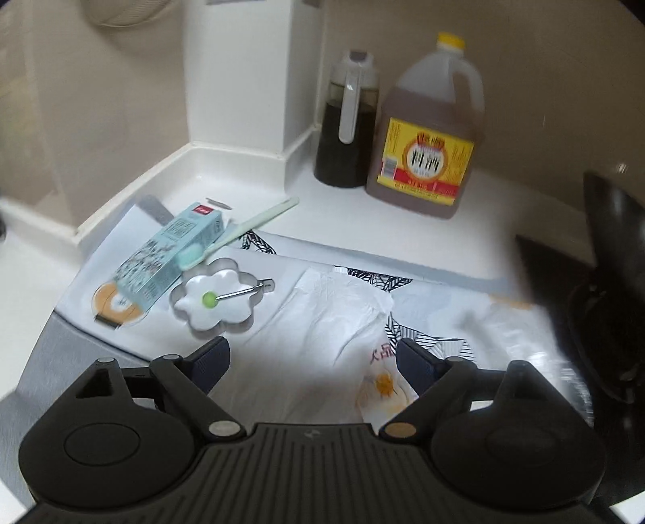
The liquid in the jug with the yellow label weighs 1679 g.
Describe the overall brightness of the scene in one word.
Bright

Give the depth of the teal carton located at column 169, row 254 relative to the camera. Reply in plain English.
Estimated at 26.8 cm.

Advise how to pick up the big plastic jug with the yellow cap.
Grip its handle and keep it upright.

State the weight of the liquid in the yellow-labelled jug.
1679 g

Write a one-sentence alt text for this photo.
A black two-jawed gripper faces a kitchen counter holding a teal box, a flower-shaped dish, crumpled white material and two bottles of liquid.

